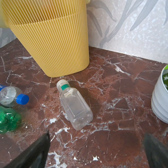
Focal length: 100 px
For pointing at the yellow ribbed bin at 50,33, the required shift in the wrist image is up.
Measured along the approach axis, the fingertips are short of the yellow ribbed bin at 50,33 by 0.222 m.
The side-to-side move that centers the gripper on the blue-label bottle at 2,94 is 0.282 m to the left.
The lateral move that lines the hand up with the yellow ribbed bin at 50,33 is 0.114 m to the left.
